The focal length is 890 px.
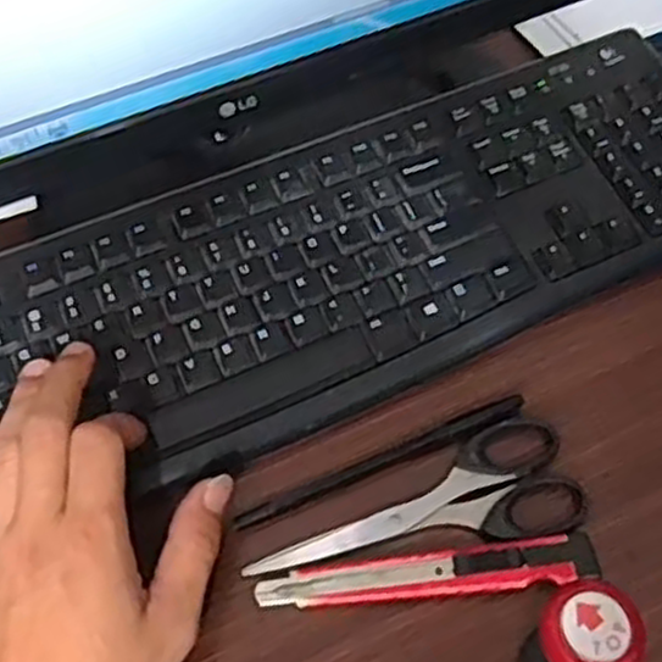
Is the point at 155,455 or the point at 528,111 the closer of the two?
the point at 155,455

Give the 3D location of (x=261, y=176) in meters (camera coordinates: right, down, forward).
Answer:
(-0.038, -0.086, 0.488)

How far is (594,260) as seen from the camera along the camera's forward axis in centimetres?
46.5

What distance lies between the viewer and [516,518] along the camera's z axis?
0.410m

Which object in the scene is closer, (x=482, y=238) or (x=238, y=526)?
(x=238, y=526)

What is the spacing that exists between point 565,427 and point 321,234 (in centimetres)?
15.8

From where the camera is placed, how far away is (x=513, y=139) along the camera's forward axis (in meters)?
0.496

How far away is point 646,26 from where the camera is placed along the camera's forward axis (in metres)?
0.698

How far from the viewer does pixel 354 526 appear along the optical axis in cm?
41.5

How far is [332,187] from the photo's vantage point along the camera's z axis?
48.4 centimetres

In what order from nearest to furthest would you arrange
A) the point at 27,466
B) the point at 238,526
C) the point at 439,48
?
the point at 27,466 < the point at 238,526 < the point at 439,48

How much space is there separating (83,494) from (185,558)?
50 mm

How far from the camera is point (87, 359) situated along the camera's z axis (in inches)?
15.75

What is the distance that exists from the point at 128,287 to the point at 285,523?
14.4 centimetres

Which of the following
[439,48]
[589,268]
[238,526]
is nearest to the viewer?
[238,526]

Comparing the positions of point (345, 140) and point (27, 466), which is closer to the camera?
point (27, 466)

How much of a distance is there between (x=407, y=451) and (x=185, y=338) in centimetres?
12.2

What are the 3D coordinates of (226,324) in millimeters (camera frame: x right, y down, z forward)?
(-52, -4, 448)

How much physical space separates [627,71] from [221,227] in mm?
265

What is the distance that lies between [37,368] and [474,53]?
349 millimetres

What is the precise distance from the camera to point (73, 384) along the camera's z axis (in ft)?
1.274

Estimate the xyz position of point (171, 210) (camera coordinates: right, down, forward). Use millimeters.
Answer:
(-86, -65, 478)

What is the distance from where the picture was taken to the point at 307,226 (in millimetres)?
472
